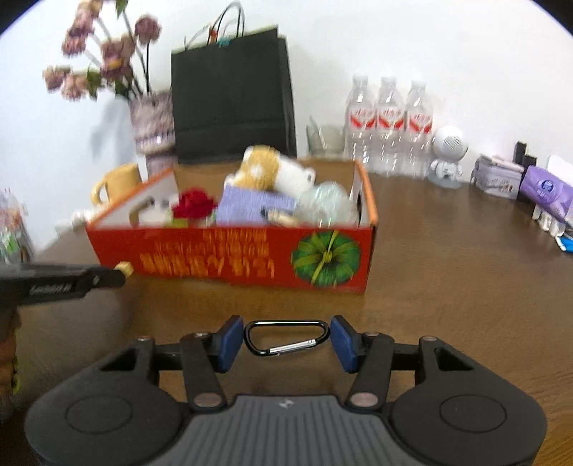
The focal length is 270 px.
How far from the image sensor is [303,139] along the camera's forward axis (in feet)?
1.920

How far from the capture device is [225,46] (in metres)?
0.401

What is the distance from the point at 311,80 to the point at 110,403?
640 mm

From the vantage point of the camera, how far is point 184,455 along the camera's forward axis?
3.7cm

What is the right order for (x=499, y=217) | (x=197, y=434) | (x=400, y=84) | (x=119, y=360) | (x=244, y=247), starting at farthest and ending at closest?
(x=400, y=84)
(x=499, y=217)
(x=244, y=247)
(x=119, y=360)
(x=197, y=434)

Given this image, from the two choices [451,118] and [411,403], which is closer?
[411,403]

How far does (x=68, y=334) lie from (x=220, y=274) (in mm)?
192

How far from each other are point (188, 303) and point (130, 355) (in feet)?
0.587

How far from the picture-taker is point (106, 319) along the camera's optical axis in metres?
0.230

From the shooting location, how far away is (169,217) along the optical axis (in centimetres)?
32.9

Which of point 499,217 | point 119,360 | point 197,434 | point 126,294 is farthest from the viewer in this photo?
point 499,217

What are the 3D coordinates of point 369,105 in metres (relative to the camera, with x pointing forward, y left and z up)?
(0.469, -0.170, 0.319)

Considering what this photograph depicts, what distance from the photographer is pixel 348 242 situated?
0.212 meters

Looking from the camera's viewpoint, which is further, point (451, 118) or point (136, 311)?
point (451, 118)

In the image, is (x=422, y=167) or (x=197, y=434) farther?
(x=422, y=167)

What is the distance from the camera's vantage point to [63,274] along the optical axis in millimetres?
131

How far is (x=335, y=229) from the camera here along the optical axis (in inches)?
8.15

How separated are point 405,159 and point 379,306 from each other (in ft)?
1.432

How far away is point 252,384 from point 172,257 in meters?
0.153

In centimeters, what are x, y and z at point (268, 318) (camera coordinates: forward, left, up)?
(22.7, 1.6, -5.2)

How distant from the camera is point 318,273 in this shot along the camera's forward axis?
0.235m

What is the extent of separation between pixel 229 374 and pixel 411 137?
55.0 centimetres

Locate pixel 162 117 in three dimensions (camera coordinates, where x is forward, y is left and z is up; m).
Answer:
(0.510, 0.290, 0.331)
